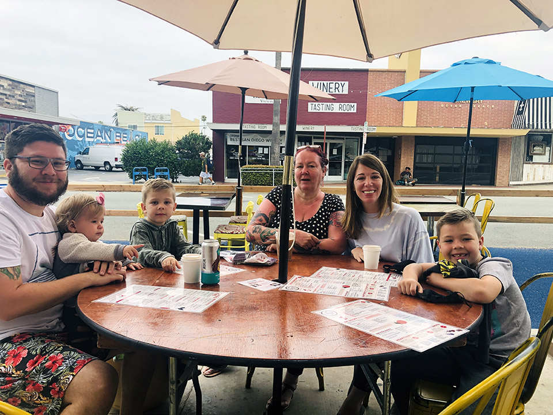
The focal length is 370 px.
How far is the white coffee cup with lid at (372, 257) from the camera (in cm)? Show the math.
Edges: (371, 244), (371, 269)
True span ≈ 14.8 cm
Span in pixels = 269 − 244 = 25 px
Depth = focal length × true span ÷ span in pixels = 370 × 14.8 ÷ 25 = 219.0 cm
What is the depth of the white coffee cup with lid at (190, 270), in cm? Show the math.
Edges: (191, 253), (191, 283)
True span ≈ 14.9 cm
Span in pixels = 283 − 253 = 30 px
Depth = focal length × true span ÷ span in pixels = 370 × 14.9 ÷ 30 = 183.8 cm
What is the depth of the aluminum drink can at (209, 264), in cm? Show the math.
Edges: (210, 239), (210, 284)
True span ≈ 22.1 cm
Span in pixels = 284 − 239 = 45 px
Depth = focal length × true span ÷ span in pixels = 370 × 22.1 ÷ 45 = 181.7 cm
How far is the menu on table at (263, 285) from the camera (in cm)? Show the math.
Edges: (237, 282), (283, 285)
True span ≈ 22.7 cm
Span in pixels = √((283 − 237)² + (285 − 282)²) = 46 px
Depth = focal length × true span ÷ span in pixels = 370 × 22.7 ÷ 46 = 182.6 cm
